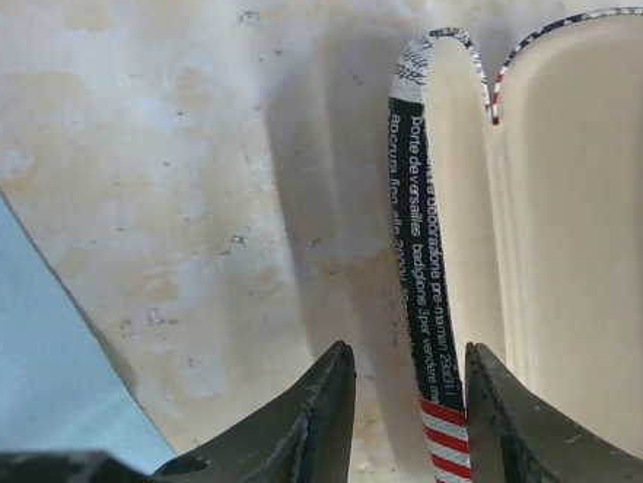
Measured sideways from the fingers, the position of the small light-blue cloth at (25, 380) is 3.5 inches left.
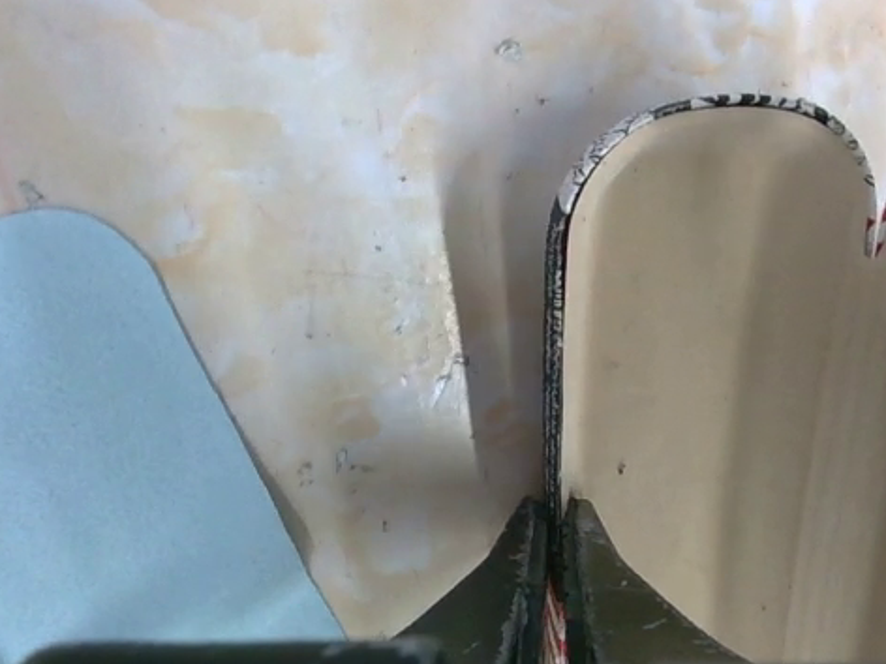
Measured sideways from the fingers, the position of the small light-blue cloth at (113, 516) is 2.8 inches left.
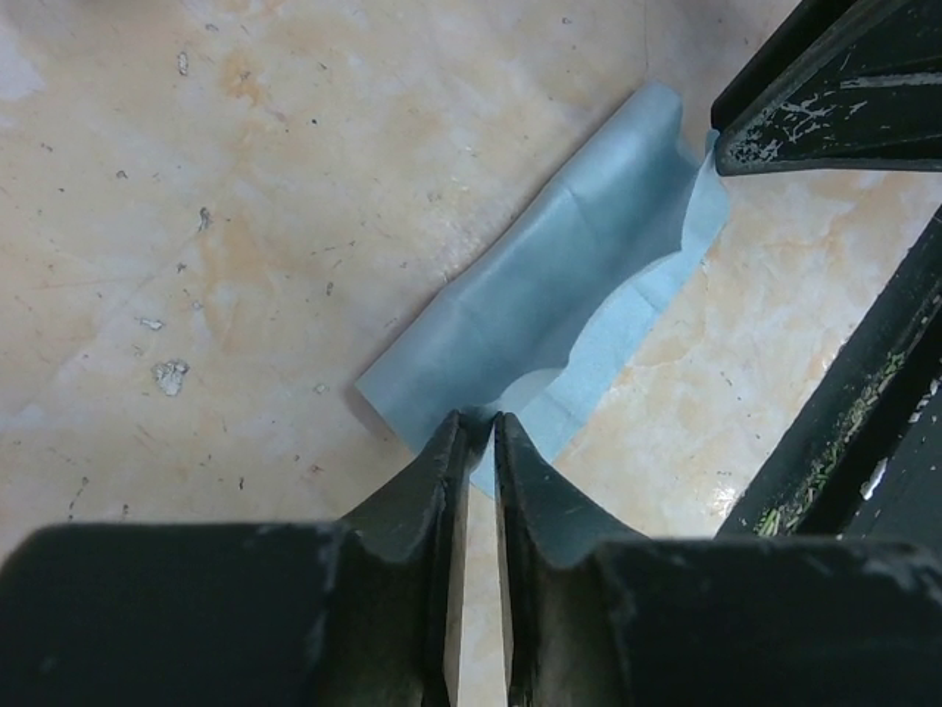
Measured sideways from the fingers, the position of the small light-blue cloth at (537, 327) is 0.7 inches right.
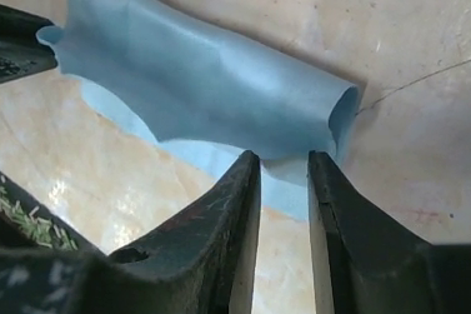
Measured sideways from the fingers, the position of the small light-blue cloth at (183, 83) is 1.6 inches left.
